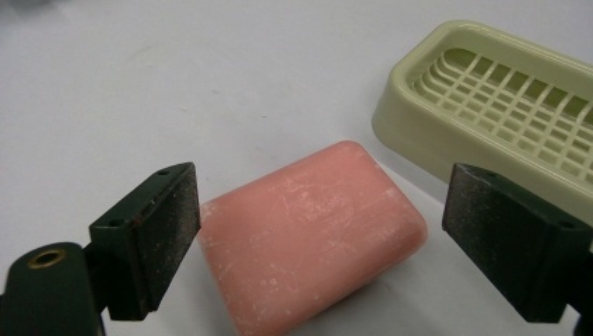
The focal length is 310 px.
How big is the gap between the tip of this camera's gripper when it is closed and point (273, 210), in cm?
1.9

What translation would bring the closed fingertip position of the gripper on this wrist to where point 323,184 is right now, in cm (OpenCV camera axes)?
(0.2, 0.0, 0.4)

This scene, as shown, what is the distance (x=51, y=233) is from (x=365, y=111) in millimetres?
168

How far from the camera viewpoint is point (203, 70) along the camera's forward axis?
19.7cm

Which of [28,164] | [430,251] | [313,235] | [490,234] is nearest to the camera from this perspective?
[490,234]

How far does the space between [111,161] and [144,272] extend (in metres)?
0.115

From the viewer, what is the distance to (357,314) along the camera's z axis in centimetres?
11.7

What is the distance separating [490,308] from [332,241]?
72 millimetres

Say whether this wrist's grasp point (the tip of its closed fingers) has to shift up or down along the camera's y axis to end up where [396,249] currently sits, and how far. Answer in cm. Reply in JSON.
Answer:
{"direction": "down", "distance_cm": 2.3}

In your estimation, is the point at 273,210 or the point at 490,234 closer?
the point at 490,234

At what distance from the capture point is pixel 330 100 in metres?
0.183

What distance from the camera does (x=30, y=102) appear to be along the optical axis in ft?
0.590

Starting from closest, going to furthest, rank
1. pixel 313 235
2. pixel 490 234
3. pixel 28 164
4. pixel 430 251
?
1. pixel 490 234
2. pixel 313 235
3. pixel 430 251
4. pixel 28 164

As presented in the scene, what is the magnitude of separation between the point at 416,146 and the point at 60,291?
14.3 centimetres

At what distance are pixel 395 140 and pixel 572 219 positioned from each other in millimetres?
96

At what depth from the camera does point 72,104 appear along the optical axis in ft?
0.590

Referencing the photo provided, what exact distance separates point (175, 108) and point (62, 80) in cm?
8.1

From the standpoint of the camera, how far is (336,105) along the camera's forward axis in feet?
0.593

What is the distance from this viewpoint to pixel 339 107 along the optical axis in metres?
0.180

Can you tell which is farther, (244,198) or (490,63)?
(490,63)

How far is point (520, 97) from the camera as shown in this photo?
0.536 ft

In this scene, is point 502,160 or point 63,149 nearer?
point 502,160

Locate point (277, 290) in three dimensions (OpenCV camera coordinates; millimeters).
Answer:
(-6, 39, 97)

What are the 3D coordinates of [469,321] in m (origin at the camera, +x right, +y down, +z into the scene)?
(0.067, 0.059, 0.116)

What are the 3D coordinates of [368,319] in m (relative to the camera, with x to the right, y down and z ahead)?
(0.028, 0.058, 0.116)

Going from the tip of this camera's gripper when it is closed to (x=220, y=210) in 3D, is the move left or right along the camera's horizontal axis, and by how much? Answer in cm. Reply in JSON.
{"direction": "left", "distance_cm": 3.7}

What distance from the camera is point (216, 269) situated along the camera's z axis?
0.335 ft
